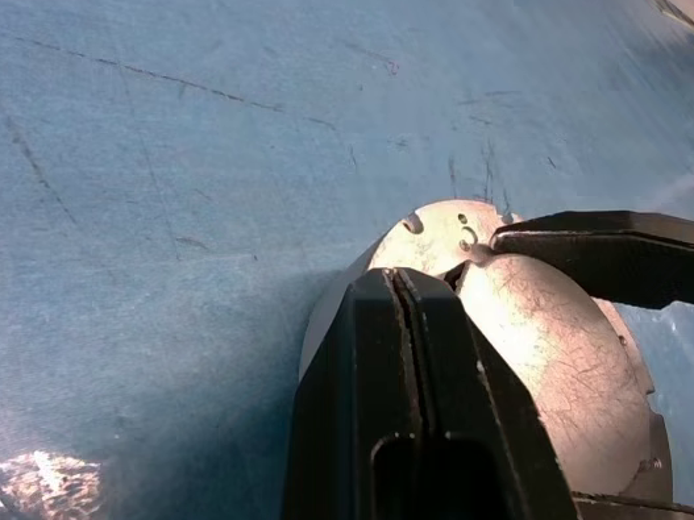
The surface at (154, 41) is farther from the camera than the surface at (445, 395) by 10.0 centimetres.
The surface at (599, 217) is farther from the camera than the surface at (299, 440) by 6.7 centimetres.
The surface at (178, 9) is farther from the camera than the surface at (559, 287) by 4.6 centimetres.
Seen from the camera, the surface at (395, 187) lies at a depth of 19.8 centimetres.
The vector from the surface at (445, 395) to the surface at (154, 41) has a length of 15.2 centimetres.
